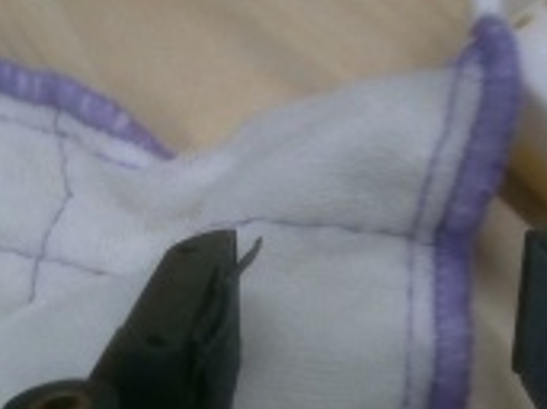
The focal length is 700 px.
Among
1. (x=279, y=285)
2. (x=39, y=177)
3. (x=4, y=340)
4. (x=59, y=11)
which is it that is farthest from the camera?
(x=59, y=11)

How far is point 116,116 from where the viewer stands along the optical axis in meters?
0.151

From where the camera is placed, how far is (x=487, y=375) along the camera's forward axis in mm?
119

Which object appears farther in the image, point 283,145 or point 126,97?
point 126,97

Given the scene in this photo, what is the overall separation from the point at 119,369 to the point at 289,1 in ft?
0.373

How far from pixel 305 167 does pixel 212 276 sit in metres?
0.041

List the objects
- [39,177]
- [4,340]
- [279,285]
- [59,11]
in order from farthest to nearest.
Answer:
[59,11] > [39,177] > [4,340] > [279,285]

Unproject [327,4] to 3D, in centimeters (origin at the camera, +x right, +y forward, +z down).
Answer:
(1.3, 16.0, -4.5)

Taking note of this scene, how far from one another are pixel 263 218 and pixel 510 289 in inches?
2.00

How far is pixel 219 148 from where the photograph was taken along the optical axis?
12.4 cm

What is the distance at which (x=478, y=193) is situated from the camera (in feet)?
0.371

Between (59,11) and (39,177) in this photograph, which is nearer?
(39,177)

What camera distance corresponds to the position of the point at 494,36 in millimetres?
118

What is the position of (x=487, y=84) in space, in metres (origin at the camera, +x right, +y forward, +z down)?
(0.036, 0.114, -0.020)

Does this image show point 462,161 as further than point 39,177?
No

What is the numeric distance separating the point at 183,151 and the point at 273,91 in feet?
0.077

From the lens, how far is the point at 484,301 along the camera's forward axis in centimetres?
12.5

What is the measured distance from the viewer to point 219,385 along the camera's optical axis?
77mm

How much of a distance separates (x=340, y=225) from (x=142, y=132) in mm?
54

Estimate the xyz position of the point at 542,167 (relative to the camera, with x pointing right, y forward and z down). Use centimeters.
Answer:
(4.9, 12.4, -0.7)

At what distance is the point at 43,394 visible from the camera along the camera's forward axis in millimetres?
67

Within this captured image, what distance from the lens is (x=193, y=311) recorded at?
2.98 inches

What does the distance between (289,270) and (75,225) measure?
0.160 ft
